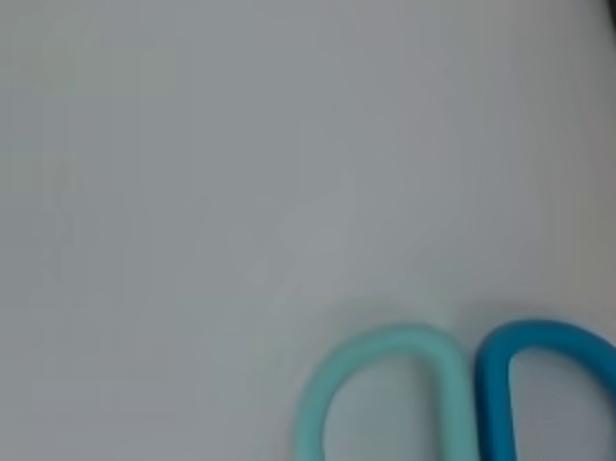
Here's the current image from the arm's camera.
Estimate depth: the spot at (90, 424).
In camera coordinates, the spot at (90, 424) has a depth of 19.4cm.
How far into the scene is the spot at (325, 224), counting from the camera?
The estimated depth of the spot at (325, 224) from the camera is 20.6cm.
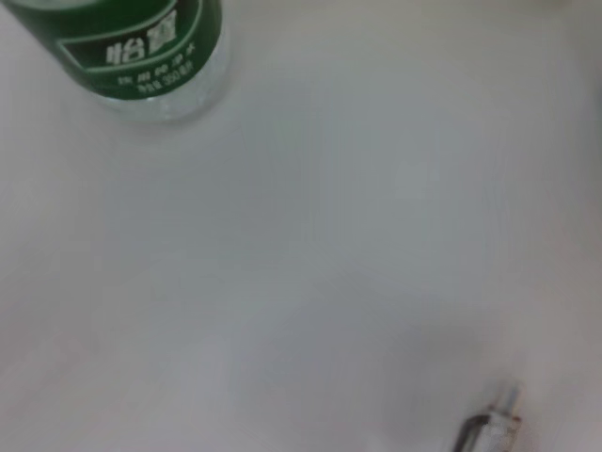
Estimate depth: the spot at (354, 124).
In camera coordinates, the spot at (354, 124) has a depth of 21.2cm.
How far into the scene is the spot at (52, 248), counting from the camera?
The estimated depth of the spot at (52, 248) from the camera is 20.7cm.
